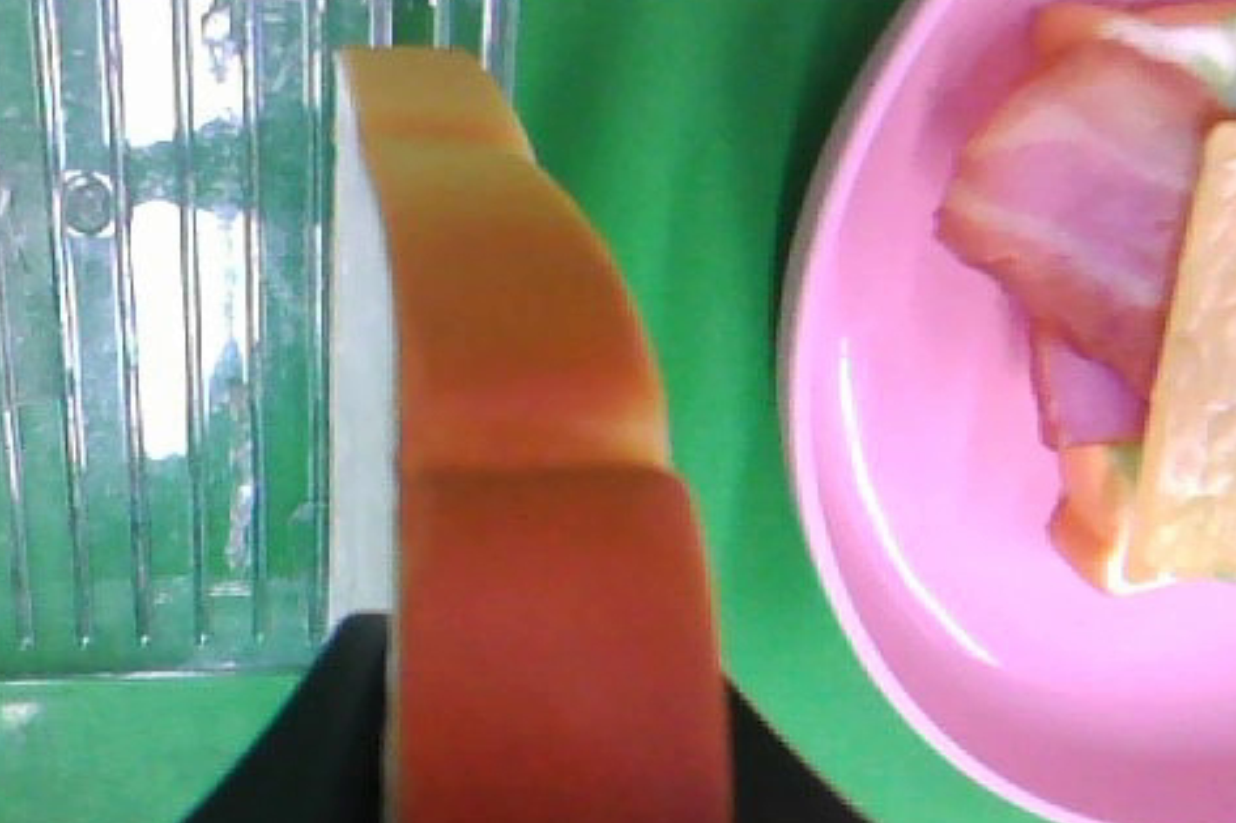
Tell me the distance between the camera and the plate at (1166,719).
26.7 cm.

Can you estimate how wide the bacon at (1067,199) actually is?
Looks like 3.9 cm.

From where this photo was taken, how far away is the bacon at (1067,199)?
21.1 cm, roughly.

